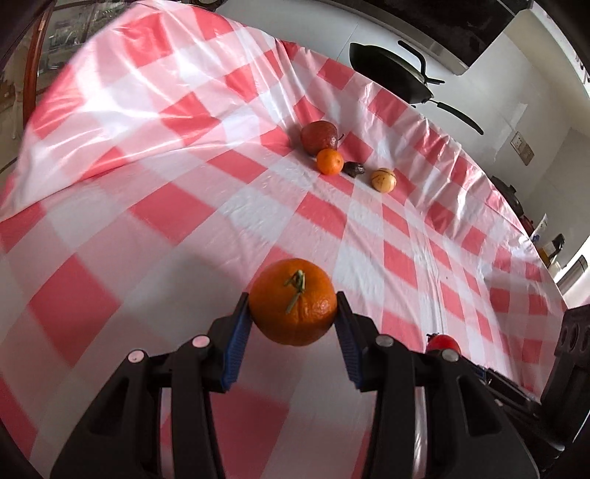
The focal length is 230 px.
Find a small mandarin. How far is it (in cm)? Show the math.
Position in the image: (330, 161)
Edge pixels: (315, 161), (344, 161)
Apparent size = 344 - 315 = 29 px
Physical size: about 4.3 cm
Distance from the camera = focal length * physical size / apparent size = 230 * 4.3 / 29 = 34.1 cm
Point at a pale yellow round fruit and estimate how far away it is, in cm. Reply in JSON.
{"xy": [383, 179], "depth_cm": 36.9}
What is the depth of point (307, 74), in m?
0.33
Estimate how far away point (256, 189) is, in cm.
23.2
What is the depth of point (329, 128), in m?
0.32
